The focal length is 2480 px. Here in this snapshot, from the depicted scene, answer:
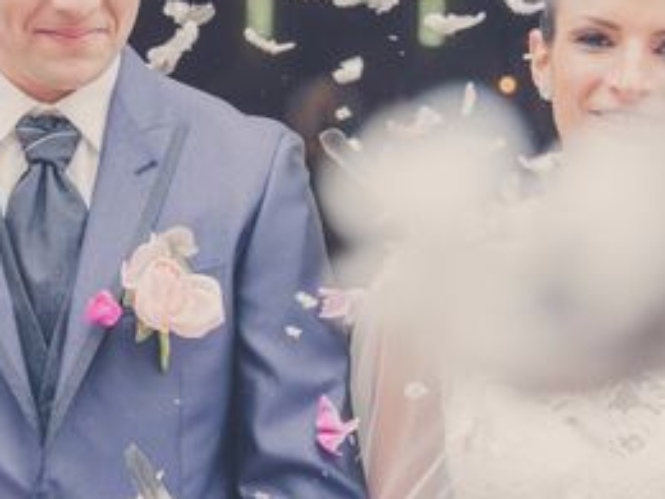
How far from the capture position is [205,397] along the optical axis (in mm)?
2908

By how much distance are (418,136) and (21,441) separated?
126cm

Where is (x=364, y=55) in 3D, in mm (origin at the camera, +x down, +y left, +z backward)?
(-417, -69, -5339)

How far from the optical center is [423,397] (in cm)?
318

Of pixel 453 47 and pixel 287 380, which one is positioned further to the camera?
pixel 453 47

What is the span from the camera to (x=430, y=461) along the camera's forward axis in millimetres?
3174

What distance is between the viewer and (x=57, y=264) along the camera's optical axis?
2907 mm

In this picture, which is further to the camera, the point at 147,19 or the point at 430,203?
the point at 147,19

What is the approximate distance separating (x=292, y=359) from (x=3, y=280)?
35 cm

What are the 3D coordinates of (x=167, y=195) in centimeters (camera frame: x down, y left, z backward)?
(-6, 19, -293)

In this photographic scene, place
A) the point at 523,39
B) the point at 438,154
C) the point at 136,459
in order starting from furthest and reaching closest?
the point at 523,39
the point at 438,154
the point at 136,459

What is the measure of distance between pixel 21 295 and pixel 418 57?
254 centimetres

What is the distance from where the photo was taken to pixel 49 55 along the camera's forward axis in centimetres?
283

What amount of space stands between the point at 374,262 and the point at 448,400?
297 millimetres

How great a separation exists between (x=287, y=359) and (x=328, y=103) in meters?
2.50

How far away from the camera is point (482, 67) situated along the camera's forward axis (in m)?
5.34

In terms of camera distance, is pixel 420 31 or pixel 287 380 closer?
pixel 287 380

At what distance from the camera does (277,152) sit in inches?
117

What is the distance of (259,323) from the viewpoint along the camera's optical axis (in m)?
2.91

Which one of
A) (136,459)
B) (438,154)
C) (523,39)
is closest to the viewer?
(136,459)

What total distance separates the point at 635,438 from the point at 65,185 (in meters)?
0.78

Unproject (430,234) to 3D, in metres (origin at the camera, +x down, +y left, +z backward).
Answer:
(-0.02, -0.13, -3.28)

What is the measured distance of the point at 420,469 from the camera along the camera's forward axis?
3.17 m
